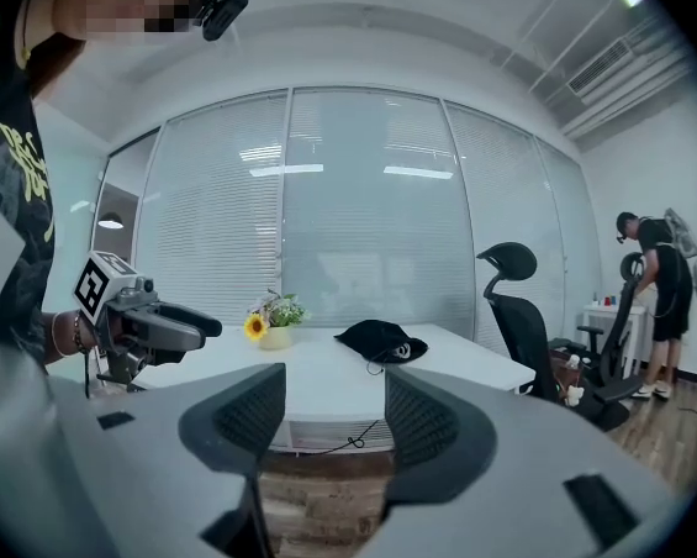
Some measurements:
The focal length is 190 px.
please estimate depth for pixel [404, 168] 98.8 centimeters
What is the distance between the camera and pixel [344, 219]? 95.3 centimeters
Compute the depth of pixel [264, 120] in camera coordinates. 93.8 centimeters
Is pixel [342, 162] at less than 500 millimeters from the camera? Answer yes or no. No
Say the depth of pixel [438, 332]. 80.2 centimeters
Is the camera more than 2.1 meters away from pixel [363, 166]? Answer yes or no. No
